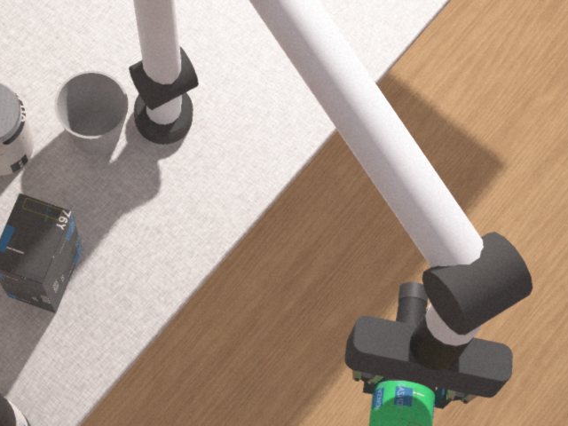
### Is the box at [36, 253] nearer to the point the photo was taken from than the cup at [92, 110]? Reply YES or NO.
YES.

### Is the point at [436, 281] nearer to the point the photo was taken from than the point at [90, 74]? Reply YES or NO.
YES.

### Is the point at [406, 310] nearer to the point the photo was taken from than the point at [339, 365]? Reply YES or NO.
YES.

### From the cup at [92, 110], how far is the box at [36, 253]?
Around 0.29 metres.

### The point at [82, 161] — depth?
Around 1.41 metres.

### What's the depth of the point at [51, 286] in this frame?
Around 1.26 metres.

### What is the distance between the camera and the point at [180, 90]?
Around 1.30 metres.

